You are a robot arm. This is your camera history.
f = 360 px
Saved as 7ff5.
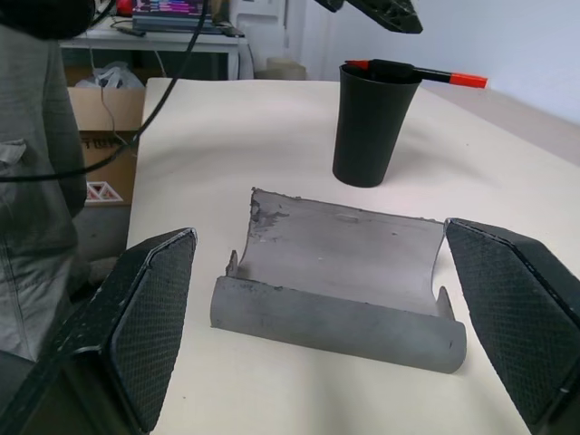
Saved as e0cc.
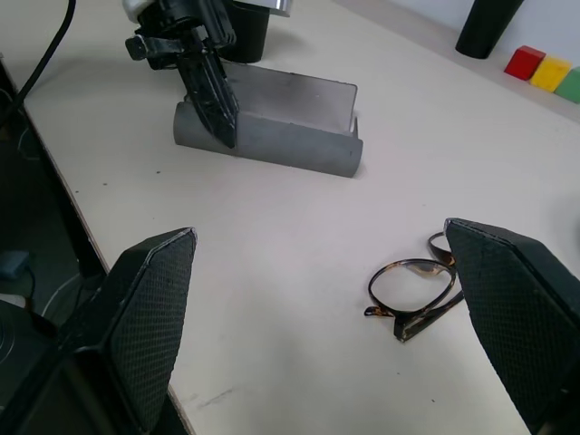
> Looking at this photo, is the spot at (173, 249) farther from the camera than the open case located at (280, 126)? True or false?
False.
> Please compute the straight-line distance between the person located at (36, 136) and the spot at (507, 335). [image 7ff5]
68.2 cm.
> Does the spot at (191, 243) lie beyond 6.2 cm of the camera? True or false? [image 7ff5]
True.
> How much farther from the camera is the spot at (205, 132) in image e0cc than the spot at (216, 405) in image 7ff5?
10.2 cm.
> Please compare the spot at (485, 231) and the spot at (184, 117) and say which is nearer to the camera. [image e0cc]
The spot at (485, 231).
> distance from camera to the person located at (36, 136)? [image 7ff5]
56.4 cm.
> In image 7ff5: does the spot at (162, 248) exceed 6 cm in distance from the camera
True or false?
True.
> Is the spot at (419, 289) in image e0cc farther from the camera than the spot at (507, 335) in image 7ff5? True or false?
True.
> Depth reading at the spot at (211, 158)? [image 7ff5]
41.9 cm.
